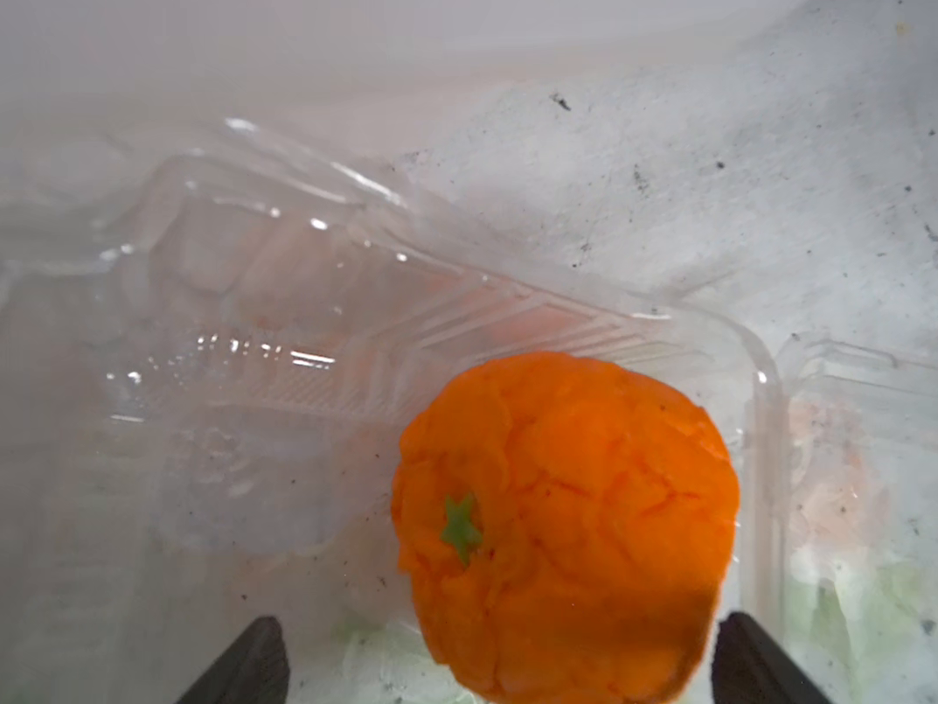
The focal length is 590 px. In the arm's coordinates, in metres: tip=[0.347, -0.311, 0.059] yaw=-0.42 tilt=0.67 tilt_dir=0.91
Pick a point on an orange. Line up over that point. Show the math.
Orange: pixel (562, 533)
Going straight down, the gripper lands at: (508, 653)
Offset right in the image: about 0.007 m
Offset up in the image: about 0.018 m
Image right, in the arm's axes = (cos(yaw), sin(yaw)) = (cos(-0.42), sin(-0.42)) = (0.913, -0.408)
Image up, in the arm's axes = (-sin(yaw), cos(yaw)) = (0.408, 0.913)
Move = offset right * image right + offset up * image up = 0.007 * (0.913, -0.408) + 0.018 * (0.408, 0.913) = (0.014, 0.014) m
Target = tip + move = (0.347, -0.311) + (0.014, 0.014) = (0.361, -0.297) m
Distance to move = sqrt(0.014^2 + 0.014^2) = 0.01980 m
Lined up already (within 0.02 m)? 0.01980 < 0.02, so yes
